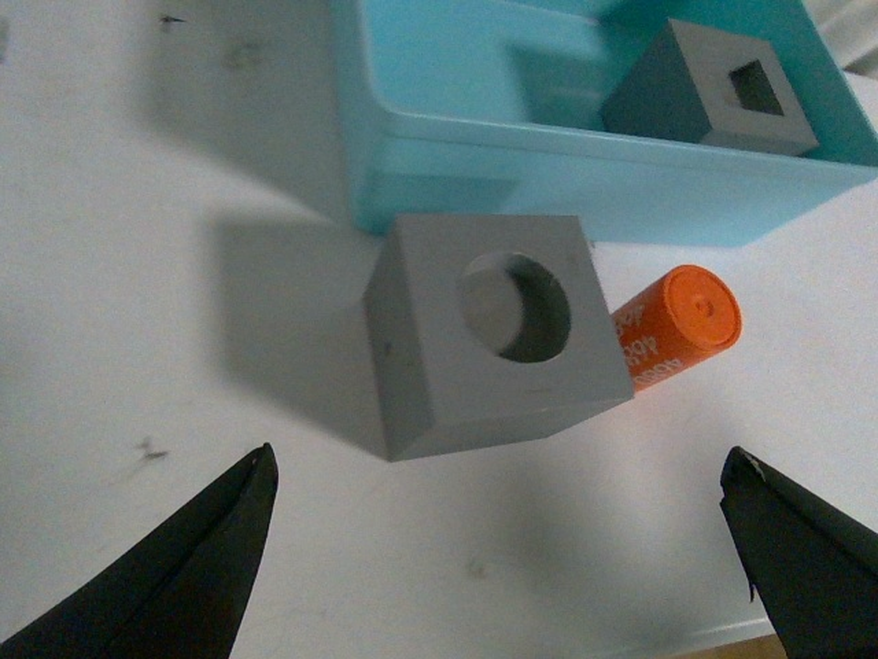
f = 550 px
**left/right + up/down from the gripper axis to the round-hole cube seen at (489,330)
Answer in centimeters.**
You'd move 1.2 centimeters right and 4.1 centimeters down.

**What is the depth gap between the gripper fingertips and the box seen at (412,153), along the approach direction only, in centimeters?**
Looks like 16.9 centimeters.

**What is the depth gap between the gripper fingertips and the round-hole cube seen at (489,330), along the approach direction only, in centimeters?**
Looks like 12.0 centimeters.

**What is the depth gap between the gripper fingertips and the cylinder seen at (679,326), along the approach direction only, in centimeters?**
Looks like 13.6 centimeters.

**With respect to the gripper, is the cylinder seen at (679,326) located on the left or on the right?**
right

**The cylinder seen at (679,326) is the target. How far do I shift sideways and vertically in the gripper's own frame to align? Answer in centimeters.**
Move the gripper 9.9 centimeters right and 4.8 centimeters down.

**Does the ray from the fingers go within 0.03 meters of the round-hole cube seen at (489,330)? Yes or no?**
No

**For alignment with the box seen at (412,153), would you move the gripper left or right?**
My answer: left.

